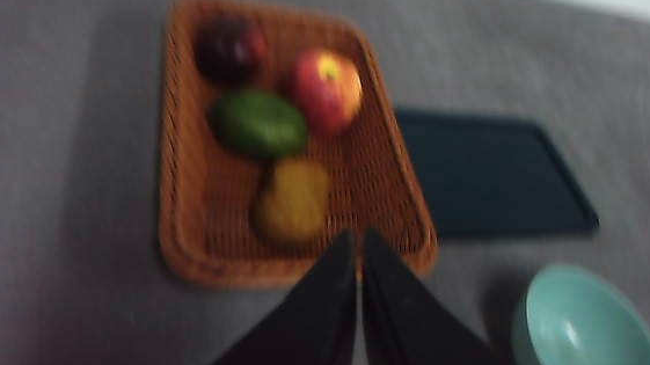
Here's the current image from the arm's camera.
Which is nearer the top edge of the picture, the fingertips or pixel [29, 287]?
the fingertips
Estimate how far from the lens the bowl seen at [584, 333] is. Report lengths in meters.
0.451
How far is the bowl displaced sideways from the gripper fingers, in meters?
right: 0.190
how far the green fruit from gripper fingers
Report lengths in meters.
0.306
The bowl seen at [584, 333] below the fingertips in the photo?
yes
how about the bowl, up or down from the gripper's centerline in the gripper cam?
down
